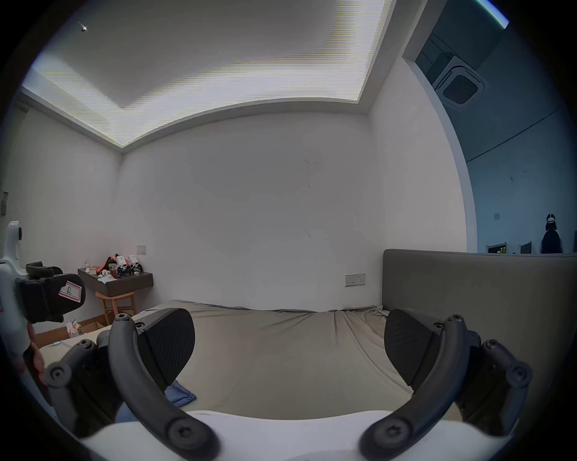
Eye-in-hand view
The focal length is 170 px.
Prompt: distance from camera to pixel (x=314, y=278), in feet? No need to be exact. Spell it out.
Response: Four feet.

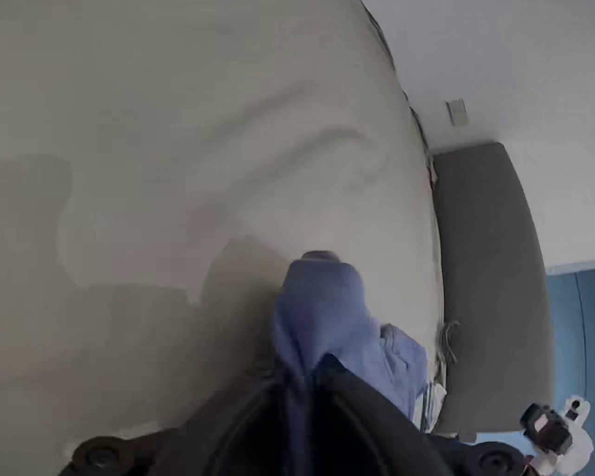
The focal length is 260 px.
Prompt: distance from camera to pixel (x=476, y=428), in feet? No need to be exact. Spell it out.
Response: Two feet.

